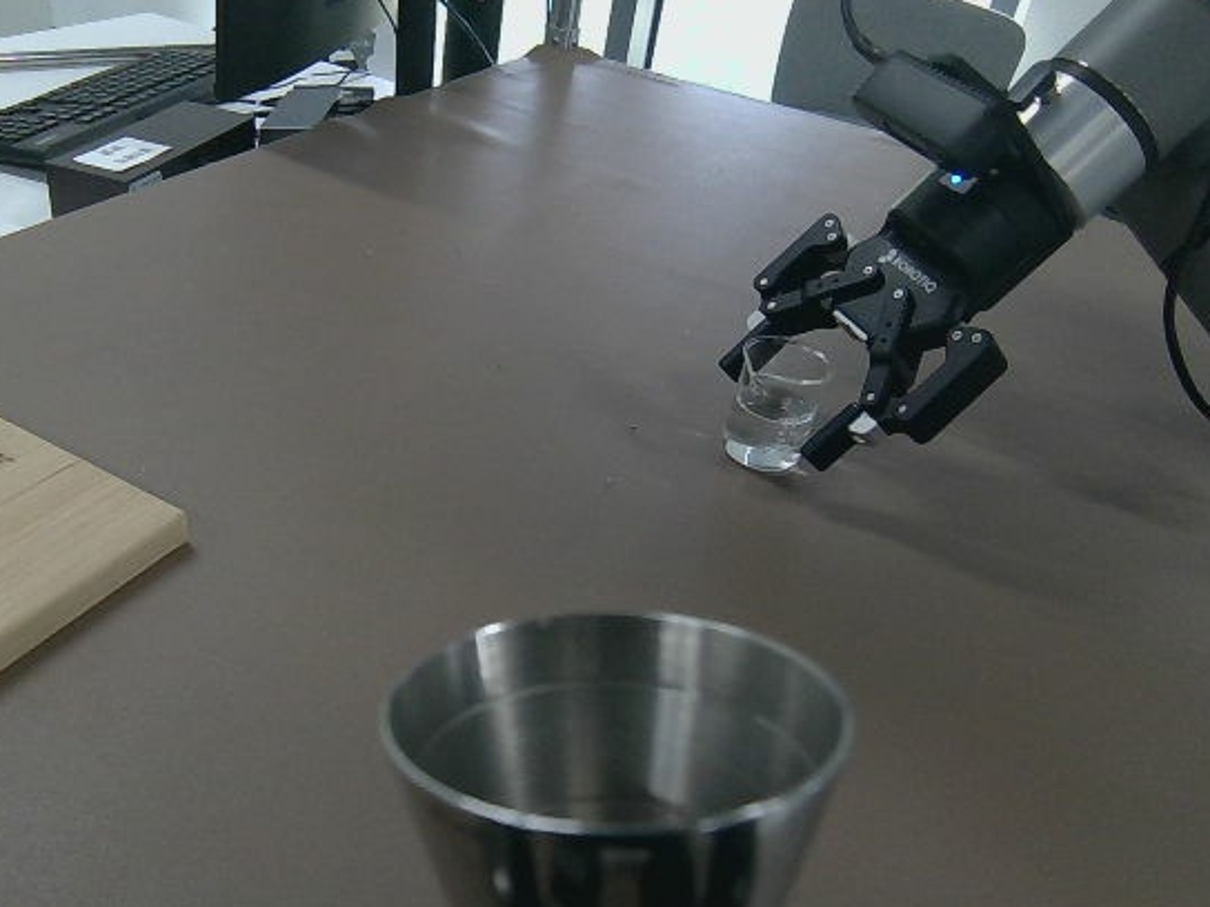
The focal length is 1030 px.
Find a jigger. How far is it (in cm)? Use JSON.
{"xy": [619, 776], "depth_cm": 22.7}
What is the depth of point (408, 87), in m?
1.106
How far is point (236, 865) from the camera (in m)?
0.343
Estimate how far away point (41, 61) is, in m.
1.324
